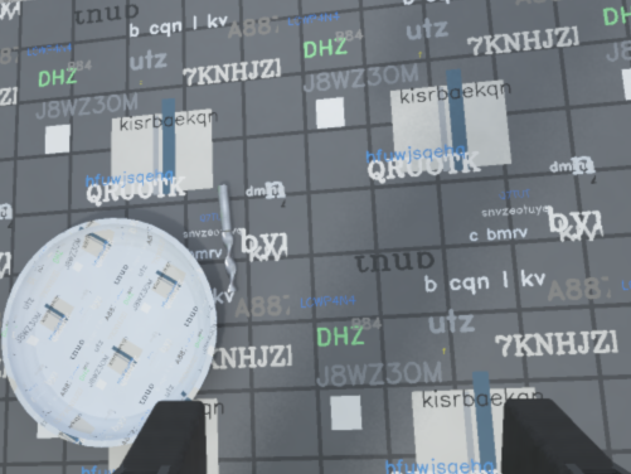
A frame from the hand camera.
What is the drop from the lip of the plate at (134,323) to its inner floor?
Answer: Approximately 1.3 centimeters
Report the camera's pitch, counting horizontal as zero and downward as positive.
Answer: Approximately 77°
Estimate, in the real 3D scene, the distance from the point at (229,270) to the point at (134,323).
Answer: Approximately 7.5 centimeters
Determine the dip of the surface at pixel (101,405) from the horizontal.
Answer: Approximately 0°
